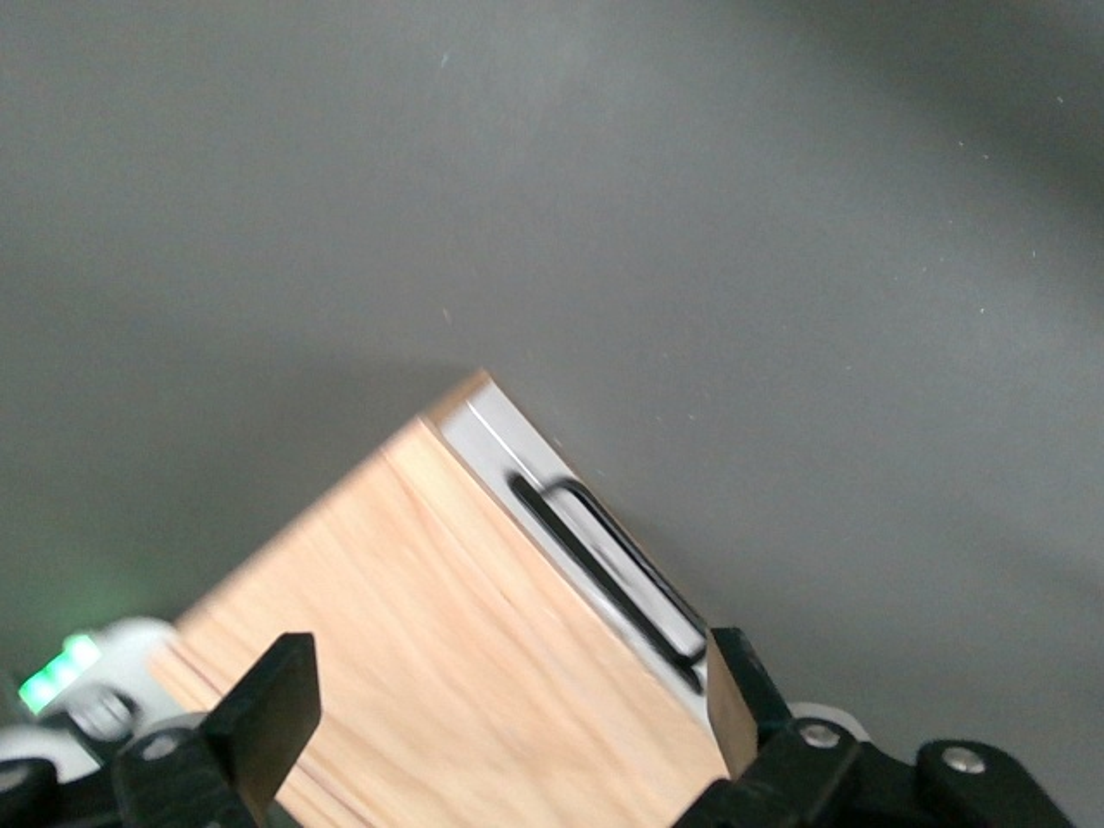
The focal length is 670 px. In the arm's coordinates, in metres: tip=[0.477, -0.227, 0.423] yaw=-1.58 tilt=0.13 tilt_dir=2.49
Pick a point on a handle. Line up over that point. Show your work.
Handle: pixel (602, 552)
Where the gripper would land: (582, 400)
Offset right in the image ≈ 0.019 m
Offset up in the image ≈ -0.082 m
Image right, in the arm's axes = (cos(yaw), sin(yaw)) = (cos(-1.58), sin(-1.58)) = (-0.009, -1.000)
Image up, in the arm's axes = (-sin(yaw), cos(yaw)) = (1.000, -0.009)
Move = offset right × image right + offset up × image up = 0.019 × (-0.009, -1.000) + (-0.082) × (1.000, -0.009) = (-0.082, -0.018) m
Goal = tip + move = (0.477, -0.227) + (-0.082, -0.018) = (0.395, -0.245) m
Length of the move = √((-0.082)² + (-0.018)²) = 0.084 m
Already lined up (within 0.02 m)? 0.084 ≥ 0.02, so no
